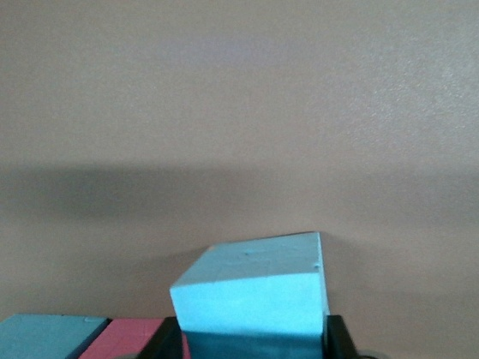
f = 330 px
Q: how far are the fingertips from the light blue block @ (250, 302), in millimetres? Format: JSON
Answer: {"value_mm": 38}
